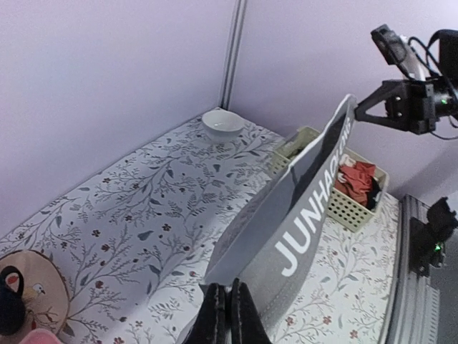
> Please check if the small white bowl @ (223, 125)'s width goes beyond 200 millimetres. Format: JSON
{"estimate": false}
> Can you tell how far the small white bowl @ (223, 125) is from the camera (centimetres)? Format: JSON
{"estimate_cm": 65.3}
